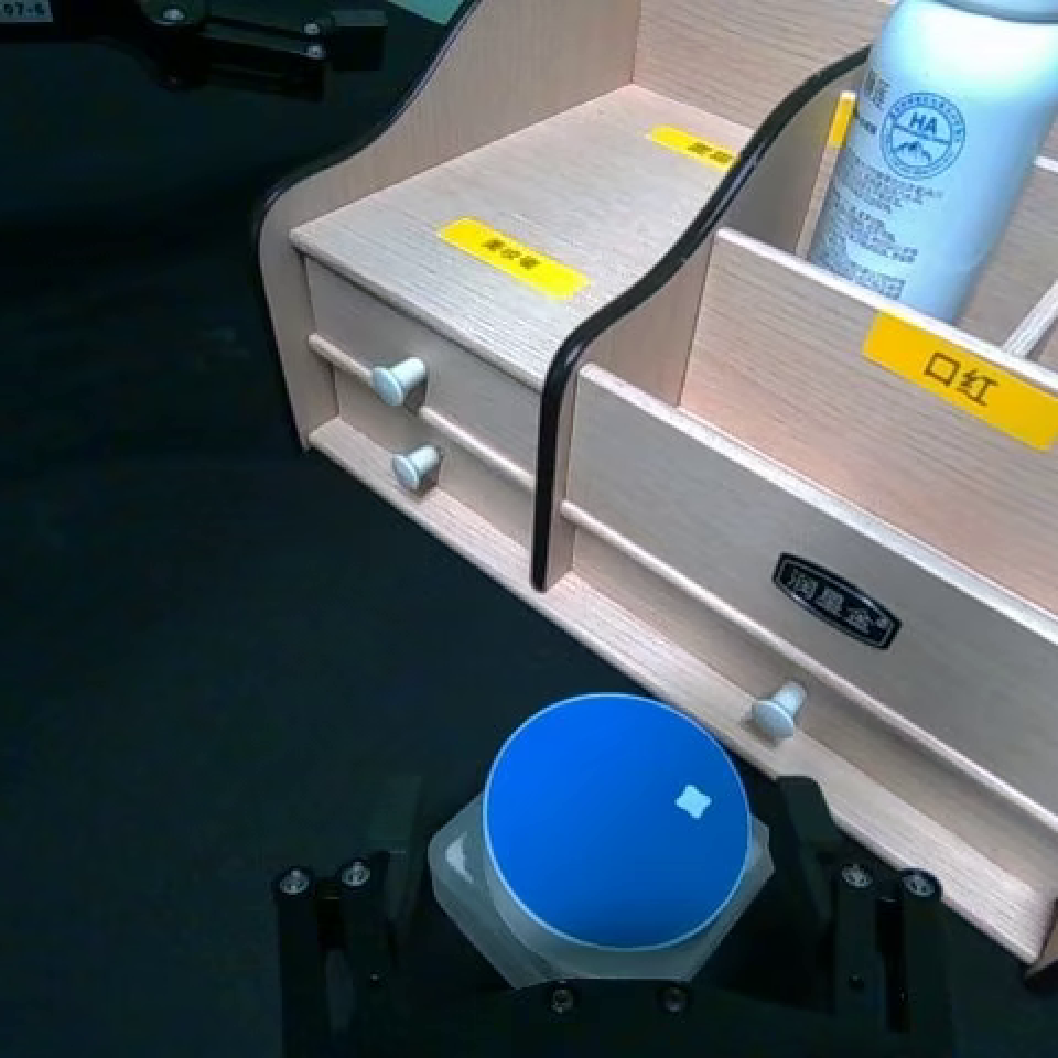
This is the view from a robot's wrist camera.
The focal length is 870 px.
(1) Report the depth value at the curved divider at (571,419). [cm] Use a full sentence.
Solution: The camera is separated from the curved divider at (571,419) by 22.1 cm.
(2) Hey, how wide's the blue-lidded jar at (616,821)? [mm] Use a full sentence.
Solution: Measured across, the blue-lidded jar at (616,821) comes to 55 mm.
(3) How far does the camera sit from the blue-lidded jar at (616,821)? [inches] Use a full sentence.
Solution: From where the picture was taken, the blue-lidded jar at (616,821) is about 6.7 in away.
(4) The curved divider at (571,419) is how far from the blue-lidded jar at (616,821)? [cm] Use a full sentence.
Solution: Measured in 3D, the distance from the blue-lidded jar at (616,821) to the curved divider at (571,419) is 9.9 cm.
